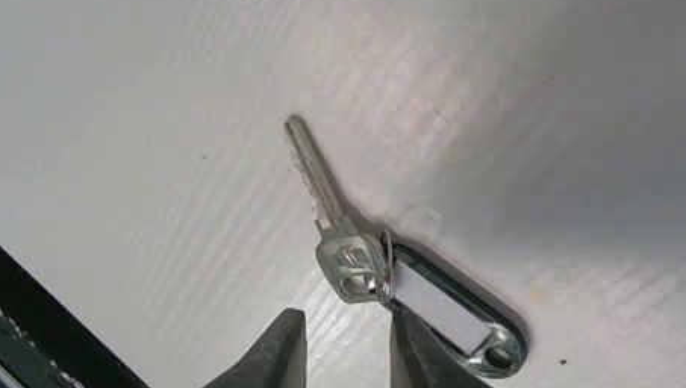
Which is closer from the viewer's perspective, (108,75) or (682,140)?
(682,140)

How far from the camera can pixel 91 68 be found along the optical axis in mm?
199

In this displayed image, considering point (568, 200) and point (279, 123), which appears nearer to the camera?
point (568, 200)

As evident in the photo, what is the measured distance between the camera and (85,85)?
0.203 m

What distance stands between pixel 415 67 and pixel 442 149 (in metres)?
0.020

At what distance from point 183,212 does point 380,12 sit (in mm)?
96

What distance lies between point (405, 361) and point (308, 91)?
7.9 centimetres

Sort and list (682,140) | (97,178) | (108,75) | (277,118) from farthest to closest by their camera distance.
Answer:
(97,178) → (108,75) → (277,118) → (682,140)

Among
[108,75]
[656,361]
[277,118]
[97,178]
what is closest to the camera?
[656,361]

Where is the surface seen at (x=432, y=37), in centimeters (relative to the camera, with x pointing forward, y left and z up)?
(14.1, -1.9, 3.3)

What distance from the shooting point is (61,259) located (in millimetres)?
256

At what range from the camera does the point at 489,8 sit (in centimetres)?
13.2

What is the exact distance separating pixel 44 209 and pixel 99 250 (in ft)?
0.092

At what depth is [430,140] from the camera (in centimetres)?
15.1

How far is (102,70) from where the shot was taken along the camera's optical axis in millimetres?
197

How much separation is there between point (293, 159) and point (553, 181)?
0.068 meters

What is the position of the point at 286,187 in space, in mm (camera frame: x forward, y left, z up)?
(180, 15, 2)

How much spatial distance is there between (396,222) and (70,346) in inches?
8.00

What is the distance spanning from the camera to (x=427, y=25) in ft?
0.459

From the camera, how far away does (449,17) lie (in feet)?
0.450

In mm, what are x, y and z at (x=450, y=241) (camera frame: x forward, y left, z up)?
(160, -26, -12)

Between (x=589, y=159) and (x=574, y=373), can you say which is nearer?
(x=589, y=159)

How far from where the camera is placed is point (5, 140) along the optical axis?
239 millimetres
